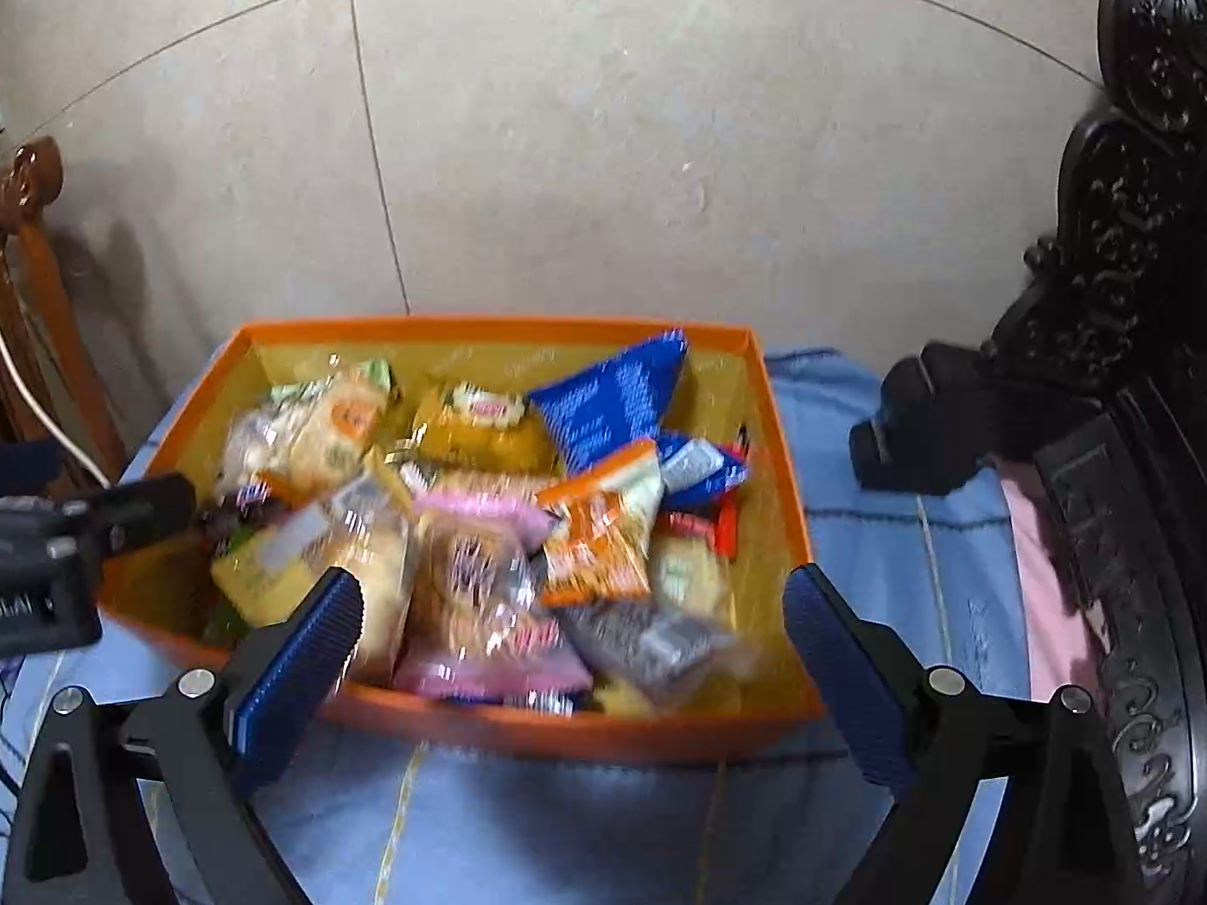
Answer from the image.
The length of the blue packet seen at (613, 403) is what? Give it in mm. Around 73 mm long.
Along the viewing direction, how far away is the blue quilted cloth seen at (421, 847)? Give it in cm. Close to 20 cm.
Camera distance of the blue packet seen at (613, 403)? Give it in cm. Depth: 26 cm.
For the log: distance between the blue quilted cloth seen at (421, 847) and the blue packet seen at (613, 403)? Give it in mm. My estimate is 252 mm.
